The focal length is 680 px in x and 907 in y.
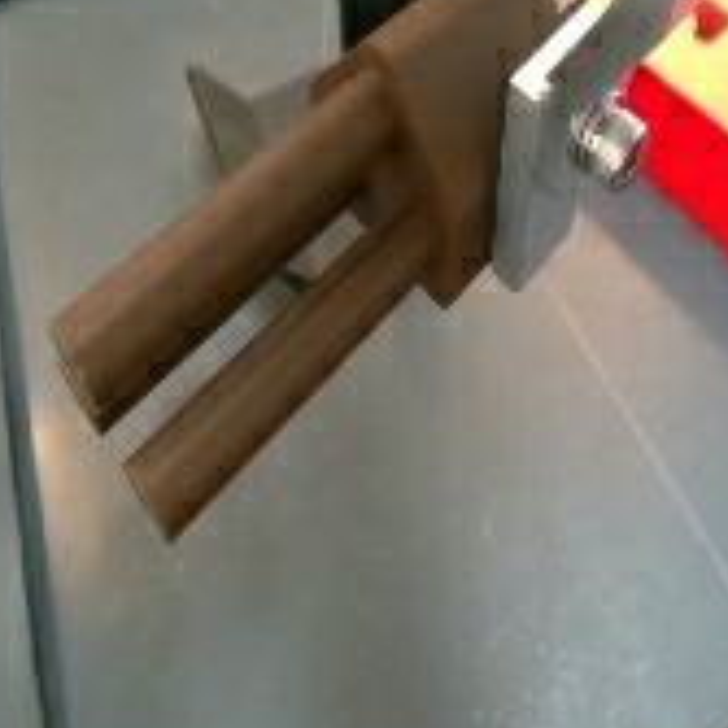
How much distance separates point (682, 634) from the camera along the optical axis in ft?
0.832

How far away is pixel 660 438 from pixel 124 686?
0.751 ft

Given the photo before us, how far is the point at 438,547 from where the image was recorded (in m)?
0.279

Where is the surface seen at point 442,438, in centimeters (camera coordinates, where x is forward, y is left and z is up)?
(29.9, -3.5, -2.4)

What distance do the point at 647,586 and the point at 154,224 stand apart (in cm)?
27.6

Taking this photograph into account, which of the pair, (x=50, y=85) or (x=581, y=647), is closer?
(x=581, y=647)

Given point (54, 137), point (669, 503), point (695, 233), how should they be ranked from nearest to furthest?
point (669, 503) → point (695, 233) → point (54, 137)

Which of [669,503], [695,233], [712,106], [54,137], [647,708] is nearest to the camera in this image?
[647,708]

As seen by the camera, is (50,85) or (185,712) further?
(50,85)

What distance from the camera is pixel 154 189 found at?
38.3 cm

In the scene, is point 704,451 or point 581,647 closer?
point 581,647

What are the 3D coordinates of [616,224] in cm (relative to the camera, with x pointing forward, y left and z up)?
(34.0, -13.1, 5.4)

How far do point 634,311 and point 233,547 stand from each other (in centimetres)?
19.9

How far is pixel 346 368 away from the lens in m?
0.320

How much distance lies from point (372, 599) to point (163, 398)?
0.122 m

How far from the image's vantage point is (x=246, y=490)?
0.300 meters

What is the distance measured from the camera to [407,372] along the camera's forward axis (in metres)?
0.316

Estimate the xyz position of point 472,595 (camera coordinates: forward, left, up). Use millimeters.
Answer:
(269, -43, -67)

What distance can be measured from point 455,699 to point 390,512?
0.061 m

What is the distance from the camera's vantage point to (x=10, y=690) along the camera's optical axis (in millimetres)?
259

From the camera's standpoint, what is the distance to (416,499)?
0.949 ft

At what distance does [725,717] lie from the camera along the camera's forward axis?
0.240 metres

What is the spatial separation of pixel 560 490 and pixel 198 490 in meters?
0.209
